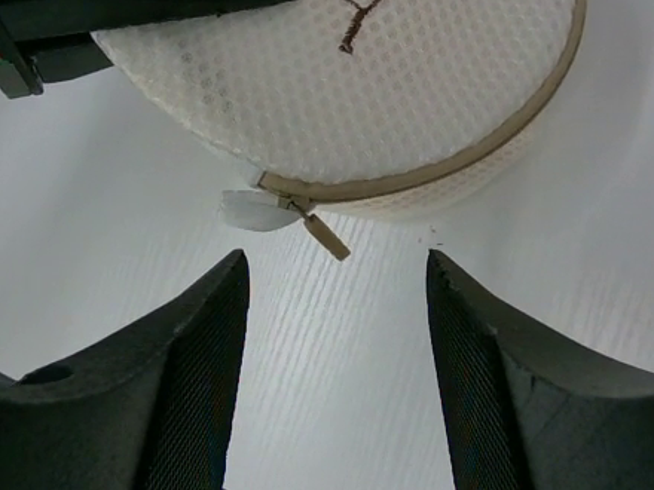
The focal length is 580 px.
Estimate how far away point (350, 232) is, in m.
0.302
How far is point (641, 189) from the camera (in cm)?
26.6
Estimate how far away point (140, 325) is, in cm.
9.9
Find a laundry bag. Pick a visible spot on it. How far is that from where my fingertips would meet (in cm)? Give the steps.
Where the fingertips would meet: pixel (334, 266), depth ≈ 14.9 cm
Laundry bag: pixel (376, 95), depth ≈ 16.8 cm
Ahead = object depth - fingertip depth = 16.8 - 14.9 = 1.9 cm
Right of the fingertips ≈ 1.2 cm
Down from the fingertips ≈ -4.7 cm
Total distance = √(ahead² + right² + down²) = √(1.9² + 1.2² + (-4.7)²) = 5.2 cm
